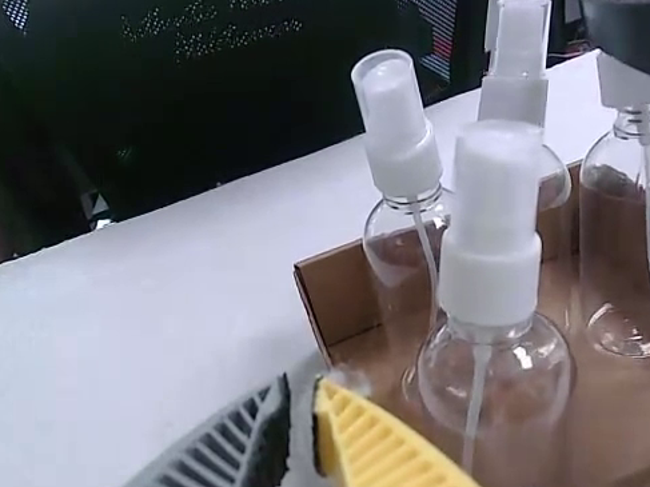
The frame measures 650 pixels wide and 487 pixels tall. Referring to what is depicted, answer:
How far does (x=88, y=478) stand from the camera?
246 millimetres

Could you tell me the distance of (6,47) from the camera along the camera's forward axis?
41.6 cm

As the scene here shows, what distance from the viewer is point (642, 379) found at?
0.227 meters

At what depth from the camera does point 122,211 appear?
51.5cm

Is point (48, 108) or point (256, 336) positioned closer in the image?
point (256, 336)

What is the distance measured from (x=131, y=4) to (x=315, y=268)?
0.288m

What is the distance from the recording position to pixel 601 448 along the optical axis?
0.211 meters

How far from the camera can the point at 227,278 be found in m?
0.321

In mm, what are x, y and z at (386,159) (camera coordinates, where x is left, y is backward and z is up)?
(-18, -173, 24)

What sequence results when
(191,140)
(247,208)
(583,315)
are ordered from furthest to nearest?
(191,140) > (247,208) > (583,315)

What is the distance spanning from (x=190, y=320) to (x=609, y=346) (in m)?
0.191

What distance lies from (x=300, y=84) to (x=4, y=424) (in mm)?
346

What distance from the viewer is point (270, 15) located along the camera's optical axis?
469mm

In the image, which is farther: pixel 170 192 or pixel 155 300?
pixel 170 192

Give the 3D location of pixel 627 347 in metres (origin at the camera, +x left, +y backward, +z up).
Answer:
(-0.119, -0.236, -0.041)

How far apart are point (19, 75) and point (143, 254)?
0.182 metres

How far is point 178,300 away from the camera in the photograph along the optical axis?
0.314m
